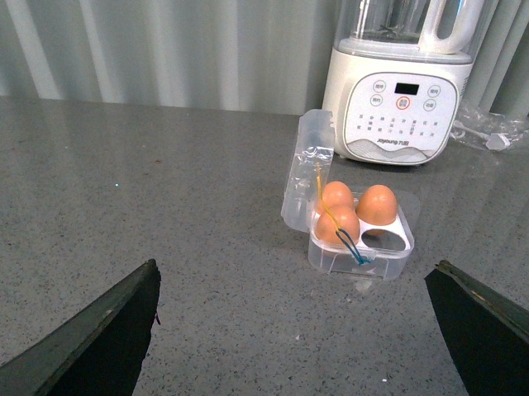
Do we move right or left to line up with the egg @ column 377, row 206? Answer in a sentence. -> Measured against the claw, the egg @ column 377, row 206 lies right.
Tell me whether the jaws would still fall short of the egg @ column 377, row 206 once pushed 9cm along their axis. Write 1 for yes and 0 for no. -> 1
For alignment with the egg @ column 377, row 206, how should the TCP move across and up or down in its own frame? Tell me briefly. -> It's 10.8cm to the right and 10.4cm down.
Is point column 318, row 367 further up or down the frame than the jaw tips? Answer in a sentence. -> Point column 318, row 367 is further down in the frame.
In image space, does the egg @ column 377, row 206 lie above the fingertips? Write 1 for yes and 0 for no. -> 1.
